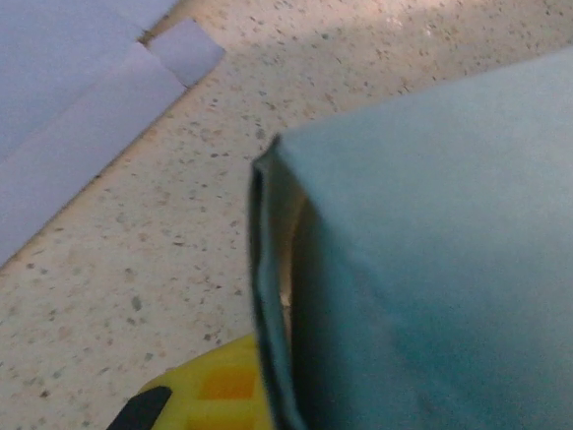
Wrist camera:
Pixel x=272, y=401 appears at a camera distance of 2.4 in.
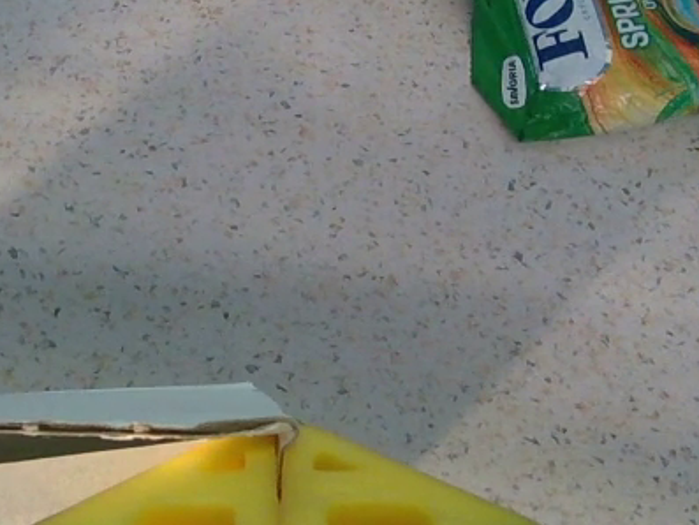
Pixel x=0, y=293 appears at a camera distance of 9.2 in.
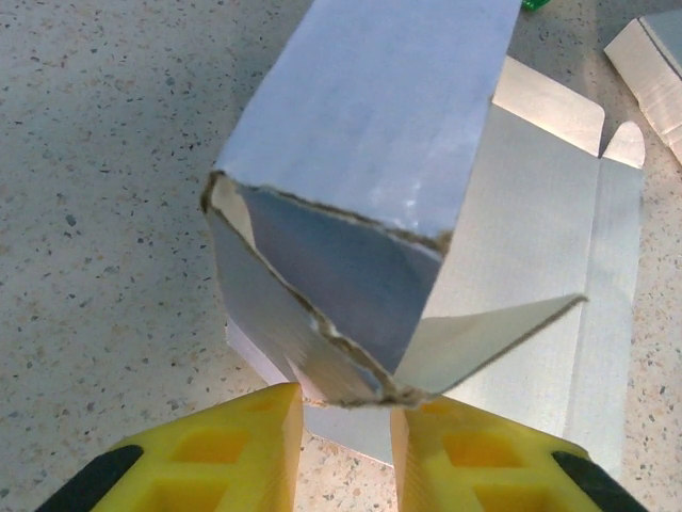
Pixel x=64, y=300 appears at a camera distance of 6.5 in.
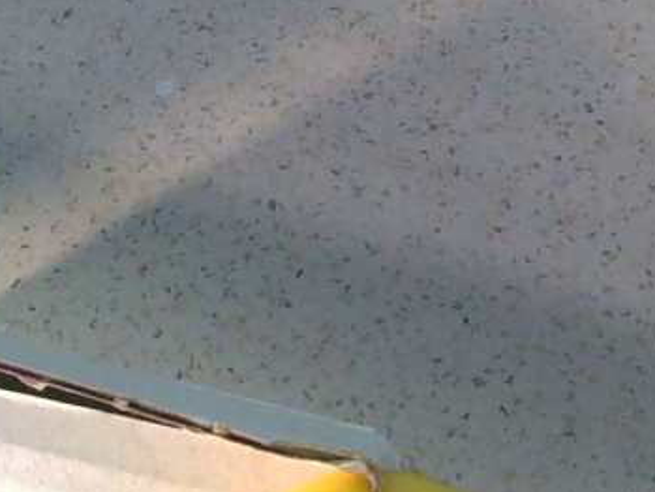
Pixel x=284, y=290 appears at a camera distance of 10.1 in.
